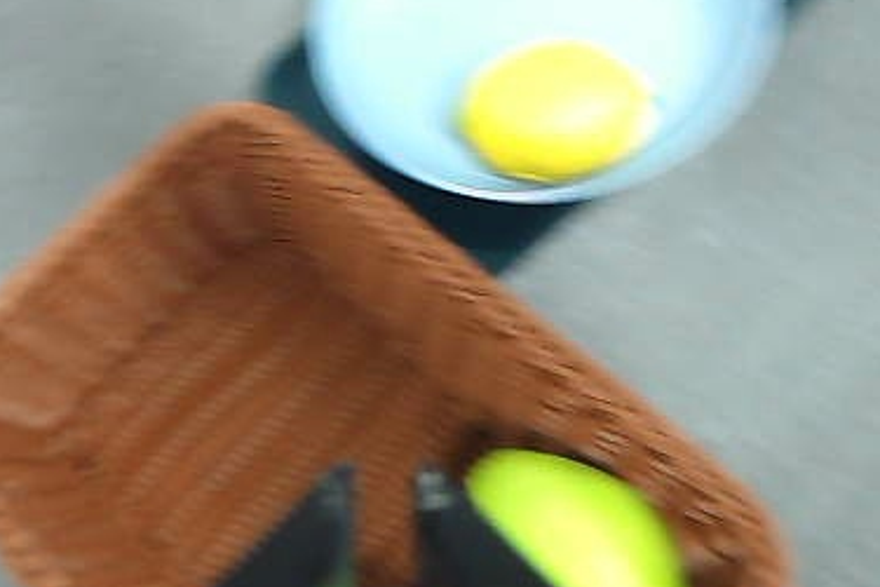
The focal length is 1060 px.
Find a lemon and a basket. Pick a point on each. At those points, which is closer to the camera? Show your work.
Lemon: at (557, 111), depth ≈ 42.5 cm
Basket: at (177, 334), depth ≈ 47.3 cm
Comparison: 42.5 < 47.3
Closer to the camera: lemon
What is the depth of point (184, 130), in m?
0.449
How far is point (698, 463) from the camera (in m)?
0.350
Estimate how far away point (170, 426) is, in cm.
45.5
